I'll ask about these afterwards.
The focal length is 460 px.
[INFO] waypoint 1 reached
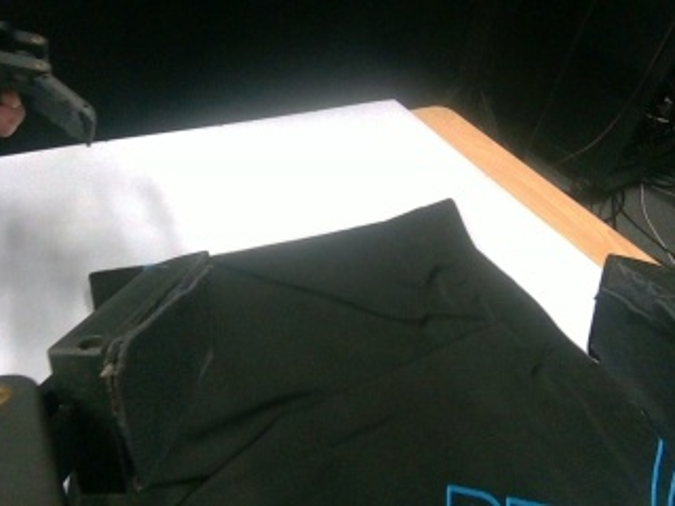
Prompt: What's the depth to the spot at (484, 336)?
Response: 341mm

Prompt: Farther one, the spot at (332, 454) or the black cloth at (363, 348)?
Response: the black cloth at (363, 348)

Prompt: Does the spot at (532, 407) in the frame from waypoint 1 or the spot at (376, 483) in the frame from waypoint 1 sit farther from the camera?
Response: the spot at (532, 407) in the frame from waypoint 1

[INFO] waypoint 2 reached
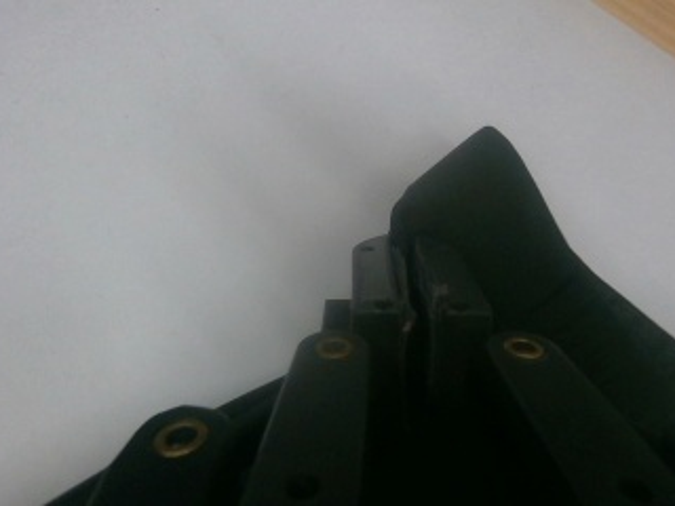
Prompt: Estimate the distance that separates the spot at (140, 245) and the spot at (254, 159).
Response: 39mm

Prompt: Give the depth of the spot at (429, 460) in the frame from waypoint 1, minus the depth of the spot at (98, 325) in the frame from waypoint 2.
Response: 161mm

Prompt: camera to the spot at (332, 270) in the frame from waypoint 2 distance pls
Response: 119mm

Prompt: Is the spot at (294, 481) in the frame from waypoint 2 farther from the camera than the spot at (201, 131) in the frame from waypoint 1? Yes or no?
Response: no

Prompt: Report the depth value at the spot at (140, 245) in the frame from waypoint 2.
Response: 120mm

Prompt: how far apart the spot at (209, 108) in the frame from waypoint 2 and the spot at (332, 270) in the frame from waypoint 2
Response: 63mm

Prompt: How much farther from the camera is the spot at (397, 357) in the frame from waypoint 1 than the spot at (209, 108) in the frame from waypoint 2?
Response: 185mm

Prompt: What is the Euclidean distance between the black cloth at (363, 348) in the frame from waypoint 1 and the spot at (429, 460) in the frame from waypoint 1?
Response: 86mm

